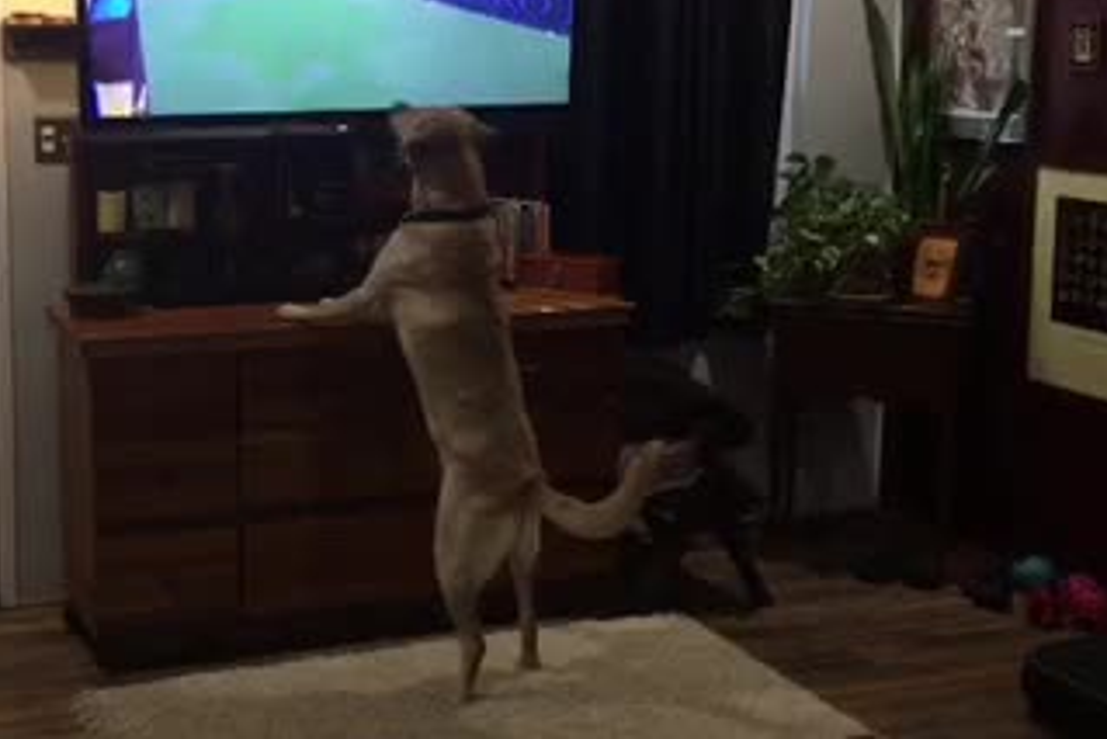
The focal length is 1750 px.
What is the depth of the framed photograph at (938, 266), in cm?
449.8
